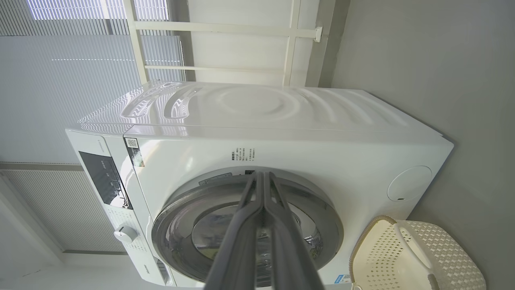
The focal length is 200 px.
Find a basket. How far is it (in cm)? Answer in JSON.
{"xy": [394, 256], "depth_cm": 53.1}
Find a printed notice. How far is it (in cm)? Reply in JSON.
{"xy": [244, 153], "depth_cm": 37.2}
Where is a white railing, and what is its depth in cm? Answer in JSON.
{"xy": [290, 31], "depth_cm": 93.0}
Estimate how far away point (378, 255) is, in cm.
53.6
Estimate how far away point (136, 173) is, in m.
0.392
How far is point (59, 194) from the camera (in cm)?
145.3
